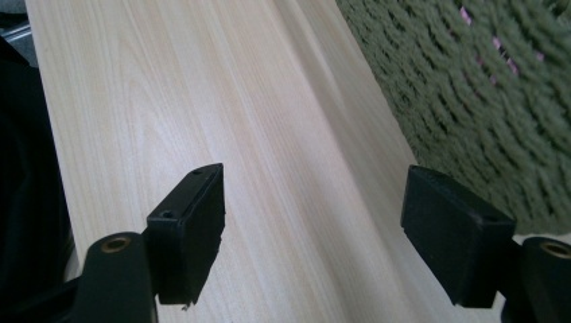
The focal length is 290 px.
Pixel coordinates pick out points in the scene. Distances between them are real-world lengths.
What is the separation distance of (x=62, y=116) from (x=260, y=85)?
0.497 ft

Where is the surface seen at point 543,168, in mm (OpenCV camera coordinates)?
(91, 3, 102)

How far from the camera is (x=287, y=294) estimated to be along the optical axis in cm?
17.4

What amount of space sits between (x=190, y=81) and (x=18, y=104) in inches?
8.89

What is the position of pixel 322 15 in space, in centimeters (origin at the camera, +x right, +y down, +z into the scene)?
(2.8, -11.0, 22.0)

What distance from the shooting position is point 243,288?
177mm

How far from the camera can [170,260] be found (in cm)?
6.9

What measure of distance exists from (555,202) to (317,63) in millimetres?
156

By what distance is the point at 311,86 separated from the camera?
0.207m

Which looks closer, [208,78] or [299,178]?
[299,178]

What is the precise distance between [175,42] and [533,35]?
21.9 centimetres

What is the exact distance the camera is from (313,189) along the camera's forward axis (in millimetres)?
189

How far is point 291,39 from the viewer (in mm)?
218

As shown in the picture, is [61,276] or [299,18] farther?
[61,276]

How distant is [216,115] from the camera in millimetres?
208

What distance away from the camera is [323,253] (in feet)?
0.585

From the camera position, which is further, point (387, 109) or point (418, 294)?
point (387, 109)

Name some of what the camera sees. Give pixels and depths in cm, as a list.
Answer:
- basket wall (472, 115): 12.7 cm
